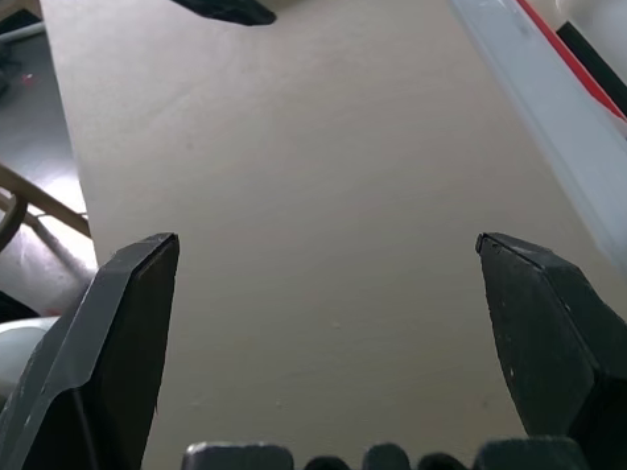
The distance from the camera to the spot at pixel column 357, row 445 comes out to 18.1 centimetres.
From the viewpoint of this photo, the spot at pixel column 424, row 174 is 23.4 centimetres away.
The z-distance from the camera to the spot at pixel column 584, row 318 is 8.9 centimetres.
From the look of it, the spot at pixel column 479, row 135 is 23.7 centimetres from the camera.
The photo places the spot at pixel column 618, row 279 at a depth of 19.0 centimetres.
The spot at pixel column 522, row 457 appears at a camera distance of 6.4 centimetres.
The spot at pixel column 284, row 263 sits 23.4 centimetres from the camera.
